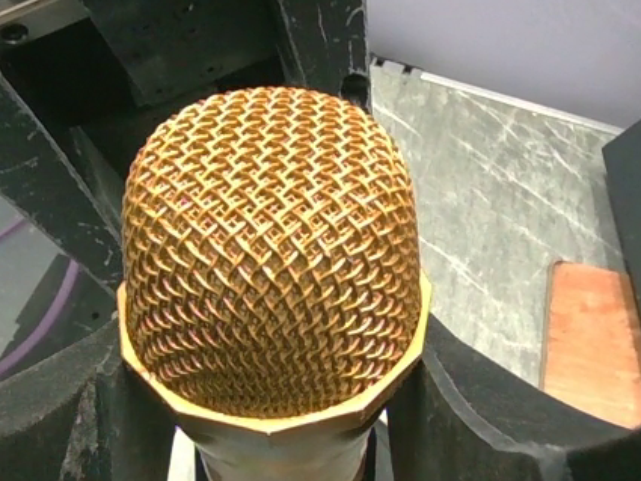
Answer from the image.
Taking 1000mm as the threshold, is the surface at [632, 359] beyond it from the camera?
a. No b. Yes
a. No
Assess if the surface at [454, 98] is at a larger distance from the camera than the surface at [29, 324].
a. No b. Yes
b. Yes
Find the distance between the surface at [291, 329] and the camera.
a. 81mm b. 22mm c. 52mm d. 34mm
a. 81mm
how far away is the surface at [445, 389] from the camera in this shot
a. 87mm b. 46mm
a. 87mm
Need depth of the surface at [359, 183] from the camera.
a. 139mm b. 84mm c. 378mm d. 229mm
b. 84mm
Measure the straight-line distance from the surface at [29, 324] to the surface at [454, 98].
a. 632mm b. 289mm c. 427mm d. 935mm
c. 427mm
